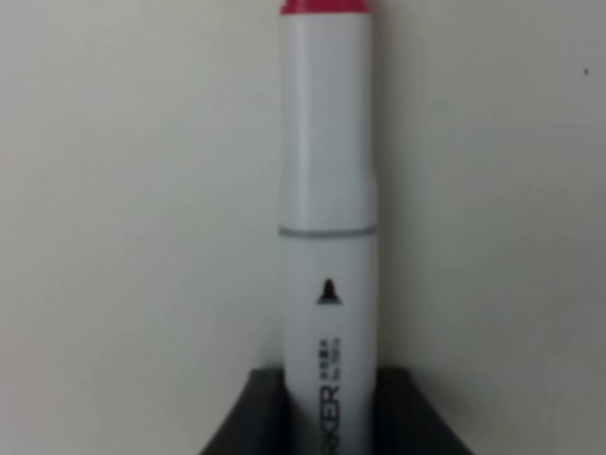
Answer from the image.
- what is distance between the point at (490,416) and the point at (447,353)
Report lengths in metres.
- 0.015 metres
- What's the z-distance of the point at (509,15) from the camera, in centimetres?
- 10.5 centimetres
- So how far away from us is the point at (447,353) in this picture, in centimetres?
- 12.3 centimetres
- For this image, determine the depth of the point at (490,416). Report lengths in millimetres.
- 111 millimetres
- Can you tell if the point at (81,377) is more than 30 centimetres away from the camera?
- no
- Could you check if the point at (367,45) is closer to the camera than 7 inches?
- yes
